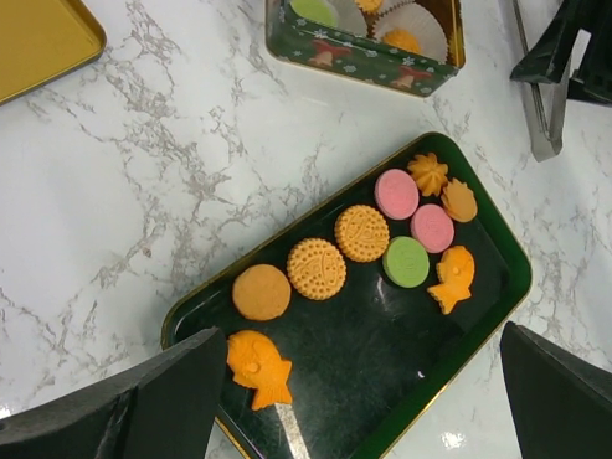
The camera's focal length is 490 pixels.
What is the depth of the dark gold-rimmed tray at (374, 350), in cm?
39.1
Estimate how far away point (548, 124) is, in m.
0.549
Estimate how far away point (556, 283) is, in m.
0.524
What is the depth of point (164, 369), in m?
0.107
